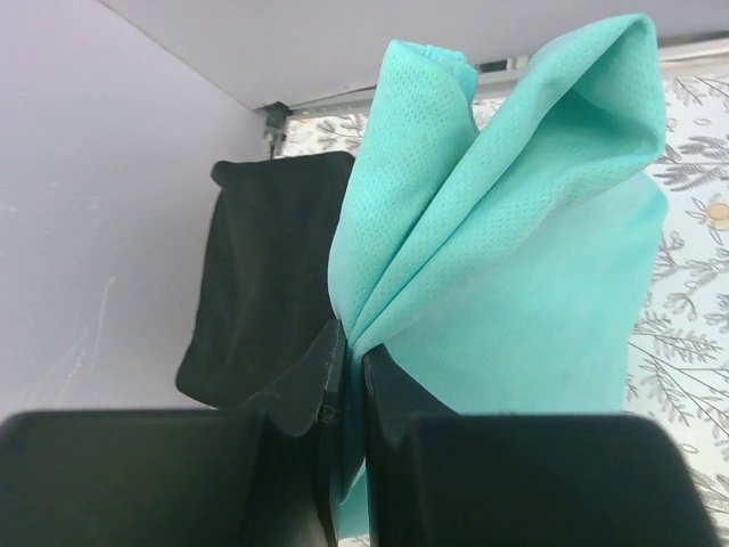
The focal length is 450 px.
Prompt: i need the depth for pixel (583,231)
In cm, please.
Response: Approximately 16.1 cm.

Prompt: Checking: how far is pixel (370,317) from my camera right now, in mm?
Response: The camera is 117 mm from pixel (370,317).

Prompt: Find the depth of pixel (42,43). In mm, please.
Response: I'd say 334 mm.

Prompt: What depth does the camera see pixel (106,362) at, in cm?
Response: About 39.0 cm from the camera.

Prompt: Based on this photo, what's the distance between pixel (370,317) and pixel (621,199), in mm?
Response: Approximately 114 mm.

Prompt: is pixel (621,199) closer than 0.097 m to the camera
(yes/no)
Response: No

